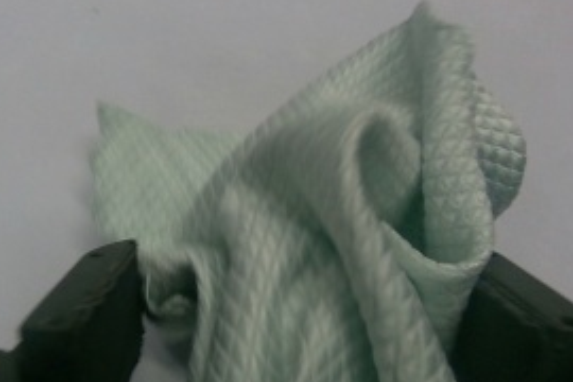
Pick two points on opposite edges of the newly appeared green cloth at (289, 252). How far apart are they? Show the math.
Physical size ≈ 6.4 cm
Endpoints: (141, 252), (489, 252)
Size in pixels = 489 - 141 = 348 px
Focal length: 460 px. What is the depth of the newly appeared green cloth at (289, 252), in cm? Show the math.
Distance from the camera = focal length × physical size / size in pixels = 460 × 6.4 / 348 = 8.5 cm
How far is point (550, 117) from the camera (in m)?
0.147
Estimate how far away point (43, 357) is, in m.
0.064
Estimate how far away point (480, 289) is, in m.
0.075
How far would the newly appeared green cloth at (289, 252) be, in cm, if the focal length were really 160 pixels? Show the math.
Distance from the camera = focal length × physical size / size in pixels = 160 × 6.4 / 348 = 2.9 cm
